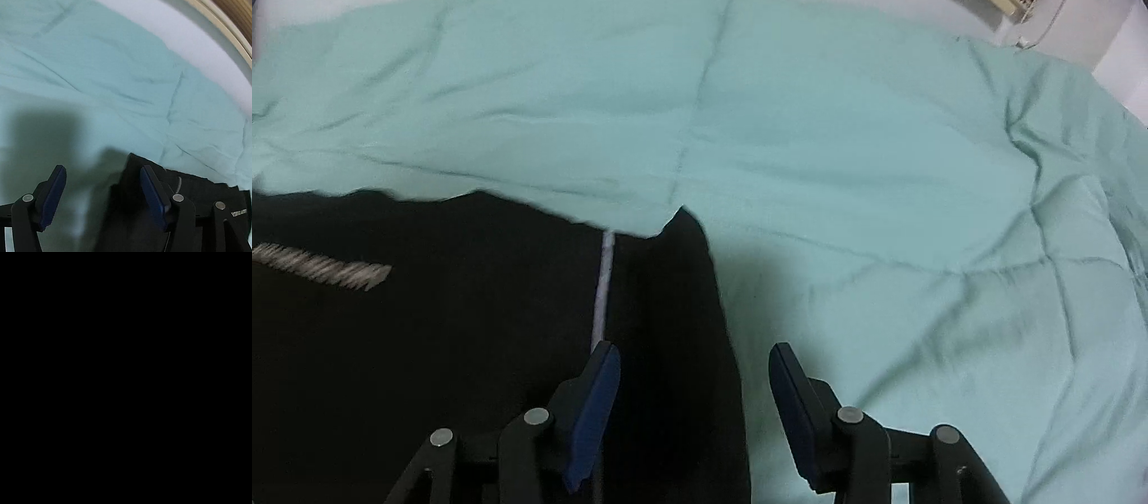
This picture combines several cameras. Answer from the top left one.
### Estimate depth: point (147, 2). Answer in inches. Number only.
14.1

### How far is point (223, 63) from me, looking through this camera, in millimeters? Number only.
483

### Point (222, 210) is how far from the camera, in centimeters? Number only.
6.4

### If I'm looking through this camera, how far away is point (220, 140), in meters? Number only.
0.462

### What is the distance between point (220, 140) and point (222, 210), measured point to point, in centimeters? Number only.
48.7

